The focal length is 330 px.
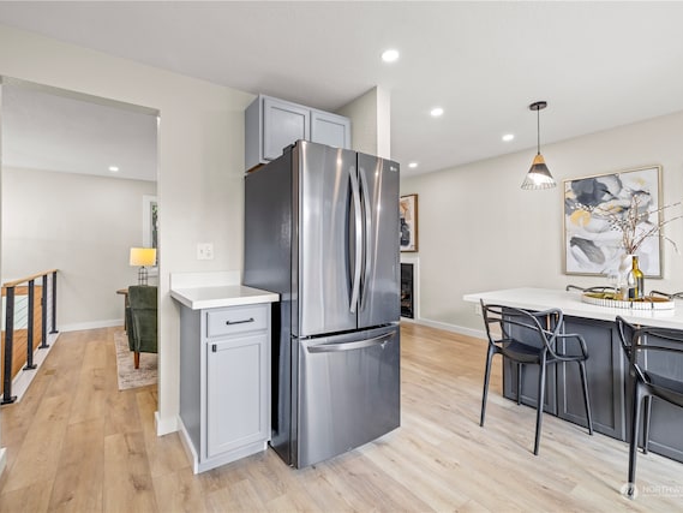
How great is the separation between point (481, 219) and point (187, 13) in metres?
4.15

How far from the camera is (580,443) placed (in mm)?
2177

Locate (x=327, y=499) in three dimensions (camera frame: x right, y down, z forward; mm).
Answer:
(-76, 1202, 1636)

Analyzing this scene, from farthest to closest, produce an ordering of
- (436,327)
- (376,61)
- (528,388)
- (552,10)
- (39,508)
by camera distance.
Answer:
(436,327)
(528,388)
(376,61)
(552,10)
(39,508)

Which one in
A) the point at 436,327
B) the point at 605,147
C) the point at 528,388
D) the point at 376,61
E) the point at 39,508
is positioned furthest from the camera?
the point at 436,327

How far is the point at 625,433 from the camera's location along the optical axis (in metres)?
2.19

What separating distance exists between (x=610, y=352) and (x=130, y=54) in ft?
11.9

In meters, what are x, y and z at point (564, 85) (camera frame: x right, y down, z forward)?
(1.72, -1.32, 2.65)

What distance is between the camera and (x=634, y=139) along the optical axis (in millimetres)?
3448

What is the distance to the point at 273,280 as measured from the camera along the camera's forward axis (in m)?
2.05

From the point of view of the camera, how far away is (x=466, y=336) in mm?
4785

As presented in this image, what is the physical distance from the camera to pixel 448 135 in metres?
3.71

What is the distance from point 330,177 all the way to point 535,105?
7.39 ft

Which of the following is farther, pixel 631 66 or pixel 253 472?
pixel 631 66

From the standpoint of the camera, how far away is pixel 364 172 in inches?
79.7

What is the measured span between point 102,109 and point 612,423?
4686 millimetres

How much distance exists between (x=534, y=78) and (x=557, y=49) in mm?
371

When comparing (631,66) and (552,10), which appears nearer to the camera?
(552,10)

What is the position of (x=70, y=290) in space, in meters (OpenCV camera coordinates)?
(-4.21, 0.52, 4.91)

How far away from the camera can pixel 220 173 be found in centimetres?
243

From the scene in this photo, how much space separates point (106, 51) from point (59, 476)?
250cm

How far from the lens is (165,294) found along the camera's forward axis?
7.24ft

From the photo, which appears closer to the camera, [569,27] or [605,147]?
[569,27]
